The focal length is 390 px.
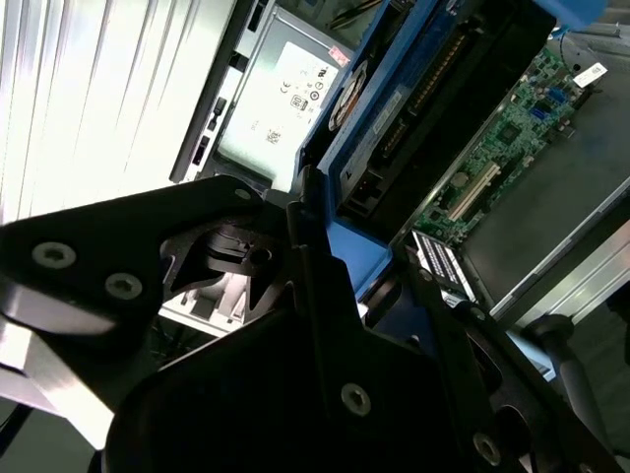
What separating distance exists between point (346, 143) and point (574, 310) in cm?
62.9

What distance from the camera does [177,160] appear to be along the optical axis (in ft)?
1.020

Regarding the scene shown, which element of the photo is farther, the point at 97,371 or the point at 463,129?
the point at 463,129

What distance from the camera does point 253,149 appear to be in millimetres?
320

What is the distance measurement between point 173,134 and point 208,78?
22.0cm

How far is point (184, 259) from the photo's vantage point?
96mm

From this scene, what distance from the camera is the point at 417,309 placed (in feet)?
0.349

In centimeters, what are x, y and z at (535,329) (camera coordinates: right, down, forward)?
(35.9, 15.4, 62.5)

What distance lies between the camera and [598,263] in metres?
0.565

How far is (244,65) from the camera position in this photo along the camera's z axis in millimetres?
279

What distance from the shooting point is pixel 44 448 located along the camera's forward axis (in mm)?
1341

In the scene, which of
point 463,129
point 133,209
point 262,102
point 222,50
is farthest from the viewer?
point 262,102

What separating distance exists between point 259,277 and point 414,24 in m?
0.101

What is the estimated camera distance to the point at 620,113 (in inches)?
14.74

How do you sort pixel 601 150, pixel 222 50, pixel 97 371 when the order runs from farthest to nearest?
pixel 601 150
pixel 222 50
pixel 97 371

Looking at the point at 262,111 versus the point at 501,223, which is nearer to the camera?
the point at 262,111

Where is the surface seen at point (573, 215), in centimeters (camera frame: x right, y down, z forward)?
(24.0, -1.8, 35.5)

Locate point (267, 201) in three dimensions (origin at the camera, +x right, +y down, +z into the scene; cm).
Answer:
(-1.4, -1.0, 11.9)

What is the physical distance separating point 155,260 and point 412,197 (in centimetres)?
8.6

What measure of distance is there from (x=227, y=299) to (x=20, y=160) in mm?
332

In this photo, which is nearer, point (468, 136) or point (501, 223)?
point (468, 136)

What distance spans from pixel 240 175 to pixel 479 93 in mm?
234

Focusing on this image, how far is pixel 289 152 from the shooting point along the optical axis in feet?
1.057
